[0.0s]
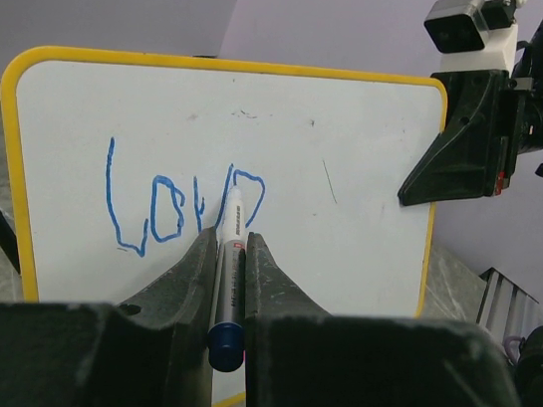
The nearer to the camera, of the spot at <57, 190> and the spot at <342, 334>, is the spot at <342, 334>.
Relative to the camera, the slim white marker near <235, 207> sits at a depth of 18.2 cm.
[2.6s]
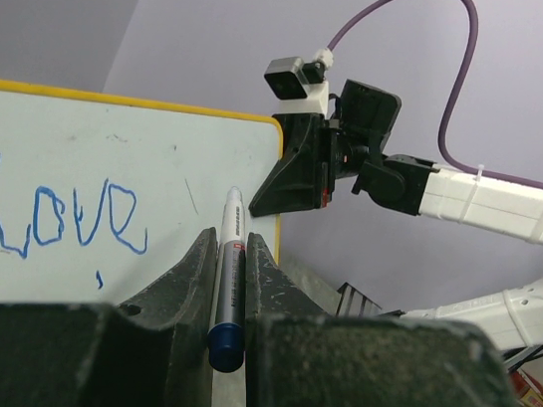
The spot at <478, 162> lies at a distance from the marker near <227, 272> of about 69.8 cm.
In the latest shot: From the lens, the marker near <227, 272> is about 12.2 cm away.
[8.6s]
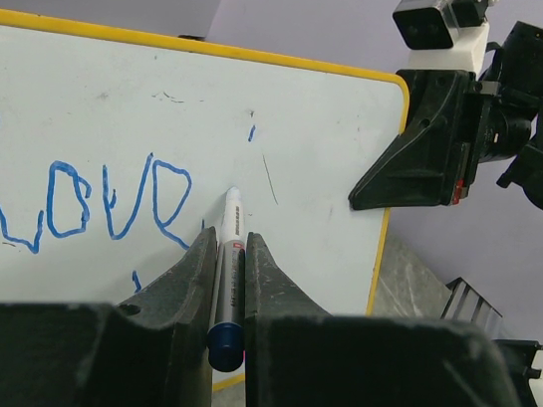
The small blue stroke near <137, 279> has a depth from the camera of 20.2 cm.
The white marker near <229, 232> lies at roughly 15.4 cm from the camera.
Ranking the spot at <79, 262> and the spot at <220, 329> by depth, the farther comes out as the spot at <79, 262>.
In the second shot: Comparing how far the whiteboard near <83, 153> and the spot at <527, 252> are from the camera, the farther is the spot at <527, 252>.
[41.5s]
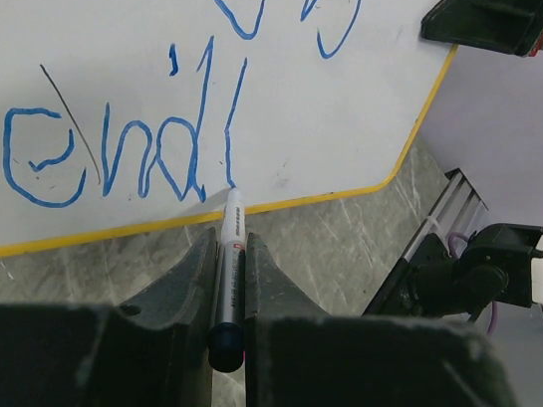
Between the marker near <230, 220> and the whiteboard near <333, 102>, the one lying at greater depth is the whiteboard.
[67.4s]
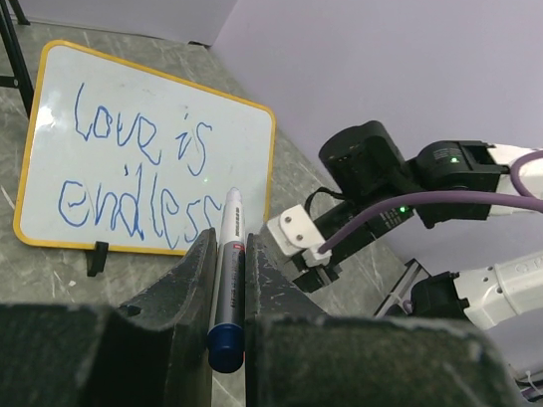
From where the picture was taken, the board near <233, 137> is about 51.4 cm away.
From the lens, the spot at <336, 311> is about 59.7 cm away.
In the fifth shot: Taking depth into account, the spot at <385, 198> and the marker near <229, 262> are 31.8 cm apart.
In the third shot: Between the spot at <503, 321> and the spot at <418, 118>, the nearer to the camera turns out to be the spot at <418, 118>.
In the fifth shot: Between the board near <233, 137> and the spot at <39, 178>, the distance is 23.7 cm.
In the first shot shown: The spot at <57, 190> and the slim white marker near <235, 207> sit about 7.7 cm from each other.
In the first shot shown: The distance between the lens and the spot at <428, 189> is 30.8 cm.
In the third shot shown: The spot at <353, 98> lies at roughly 26.0 cm from the camera.
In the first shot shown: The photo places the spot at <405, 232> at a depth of 30.9 cm.
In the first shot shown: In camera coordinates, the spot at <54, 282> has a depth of 16.5 cm.
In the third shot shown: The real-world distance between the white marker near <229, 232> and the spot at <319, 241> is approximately 13.3 cm.
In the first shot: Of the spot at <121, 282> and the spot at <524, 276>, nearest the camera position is the spot at <121, 282>.
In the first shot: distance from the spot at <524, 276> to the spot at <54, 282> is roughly 76.7 cm
